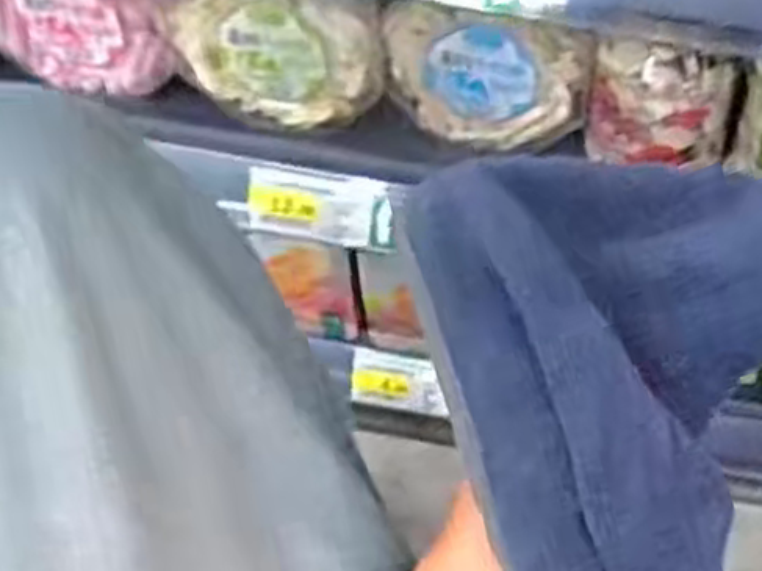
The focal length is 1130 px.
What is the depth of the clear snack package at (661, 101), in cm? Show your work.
Edge pixels: (587, 101), (733, 101)
Physical span ~ 8.0 cm
Span in the image = 733 - 587 = 146 px
Distance from the camera = focal length * physical span / span in the image = 1130 * 8.0 / 146 = 61.9 cm
